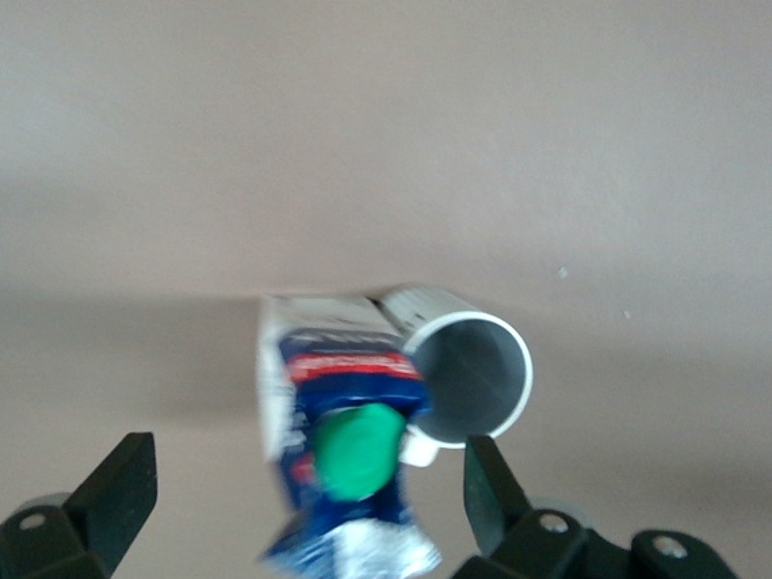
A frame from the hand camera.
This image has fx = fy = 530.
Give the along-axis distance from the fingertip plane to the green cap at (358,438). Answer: 2.2 inches.
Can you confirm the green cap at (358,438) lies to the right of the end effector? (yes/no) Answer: Yes
